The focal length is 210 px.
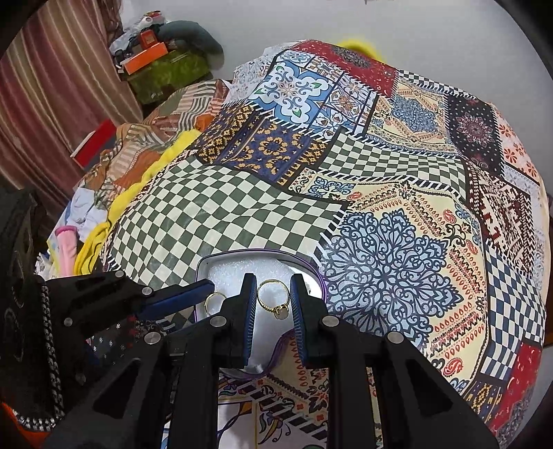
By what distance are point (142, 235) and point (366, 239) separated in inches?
9.41

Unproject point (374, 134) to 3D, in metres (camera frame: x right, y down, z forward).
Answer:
(0.173, -0.155, 0.296)

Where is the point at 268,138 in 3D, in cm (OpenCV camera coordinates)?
(-0.1, -13.7, 30.6)

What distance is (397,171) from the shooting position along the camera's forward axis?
223 millimetres

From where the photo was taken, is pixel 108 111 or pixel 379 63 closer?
pixel 379 63

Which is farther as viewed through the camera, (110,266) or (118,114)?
(118,114)

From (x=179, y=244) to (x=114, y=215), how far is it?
0.754 ft

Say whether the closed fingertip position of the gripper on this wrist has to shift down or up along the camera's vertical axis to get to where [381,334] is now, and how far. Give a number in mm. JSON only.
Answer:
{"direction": "down", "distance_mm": 43}

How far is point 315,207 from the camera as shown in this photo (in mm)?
216

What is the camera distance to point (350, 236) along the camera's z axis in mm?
173

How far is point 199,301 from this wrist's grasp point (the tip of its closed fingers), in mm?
55

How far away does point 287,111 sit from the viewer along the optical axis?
314mm

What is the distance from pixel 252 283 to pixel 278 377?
0.305 feet

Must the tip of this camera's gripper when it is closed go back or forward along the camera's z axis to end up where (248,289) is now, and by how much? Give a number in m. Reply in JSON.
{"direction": "back", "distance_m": 0.027}

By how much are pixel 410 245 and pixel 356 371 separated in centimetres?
14.7

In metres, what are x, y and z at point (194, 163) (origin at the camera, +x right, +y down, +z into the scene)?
(-0.109, -0.096, 0.289)

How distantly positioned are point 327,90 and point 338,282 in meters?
0.329

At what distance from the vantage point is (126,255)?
223 millimetres

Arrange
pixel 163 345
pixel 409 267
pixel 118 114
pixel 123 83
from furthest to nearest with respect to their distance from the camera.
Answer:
pixel 118 114, pixel 123 83, pixel 409 267, pixel 163 345

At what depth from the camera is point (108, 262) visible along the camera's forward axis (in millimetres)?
229

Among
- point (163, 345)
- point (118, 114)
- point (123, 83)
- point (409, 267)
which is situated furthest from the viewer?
point (118, 114)

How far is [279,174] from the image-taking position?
10.28 inches

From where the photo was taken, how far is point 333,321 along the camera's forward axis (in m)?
0.076

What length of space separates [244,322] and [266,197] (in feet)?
0.583

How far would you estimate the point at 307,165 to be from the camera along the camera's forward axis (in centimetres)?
27.5

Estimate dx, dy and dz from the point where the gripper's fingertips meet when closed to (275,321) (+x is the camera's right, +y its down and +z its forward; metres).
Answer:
(0.003, 0.028, 0.010)

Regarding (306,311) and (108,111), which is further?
(108,111)
